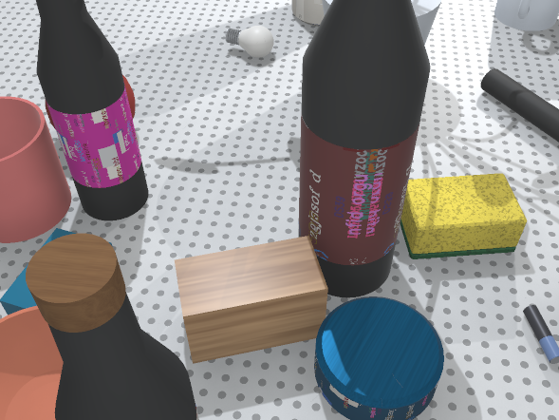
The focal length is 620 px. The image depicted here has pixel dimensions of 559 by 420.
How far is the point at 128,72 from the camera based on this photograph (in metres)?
0.695

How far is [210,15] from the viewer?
2.565ft

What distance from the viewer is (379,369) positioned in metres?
0.398

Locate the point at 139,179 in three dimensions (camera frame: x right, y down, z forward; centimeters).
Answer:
(-12.0, -2.6, 53.2)

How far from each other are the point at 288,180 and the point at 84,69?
0.212 metres

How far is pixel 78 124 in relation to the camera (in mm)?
462

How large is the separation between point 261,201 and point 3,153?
0.777 feet

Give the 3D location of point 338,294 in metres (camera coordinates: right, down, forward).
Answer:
(0.045, 0.065, 0.478)

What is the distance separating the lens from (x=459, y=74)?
2.256ft

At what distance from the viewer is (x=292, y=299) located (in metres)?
0.413

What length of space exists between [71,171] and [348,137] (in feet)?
0.840

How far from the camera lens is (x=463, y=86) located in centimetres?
67.1

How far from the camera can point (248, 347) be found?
1.450 feet

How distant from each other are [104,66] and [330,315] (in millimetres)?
239

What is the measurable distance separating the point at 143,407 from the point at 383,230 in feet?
0.767

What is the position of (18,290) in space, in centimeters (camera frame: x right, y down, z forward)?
(-19.2, 5.9, 45.4)

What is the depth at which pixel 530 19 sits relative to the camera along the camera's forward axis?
739 mm

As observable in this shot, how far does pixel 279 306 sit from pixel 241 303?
2.7cm
